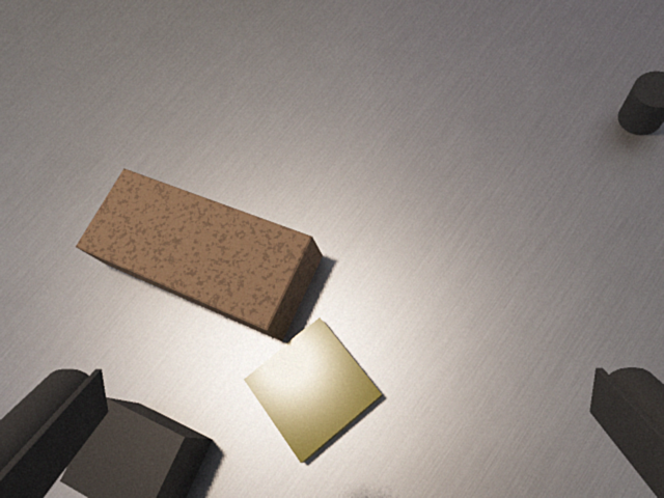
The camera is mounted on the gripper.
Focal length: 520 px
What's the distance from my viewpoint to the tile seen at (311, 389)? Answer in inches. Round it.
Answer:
About 10 in
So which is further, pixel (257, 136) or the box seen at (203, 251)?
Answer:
Pixel (257, 136)
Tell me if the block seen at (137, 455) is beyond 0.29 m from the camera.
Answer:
No
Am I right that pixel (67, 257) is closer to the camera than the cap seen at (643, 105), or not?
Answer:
No
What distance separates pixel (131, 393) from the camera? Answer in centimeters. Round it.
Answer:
About 27 cm
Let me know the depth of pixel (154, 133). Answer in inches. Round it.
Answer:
About 13 in
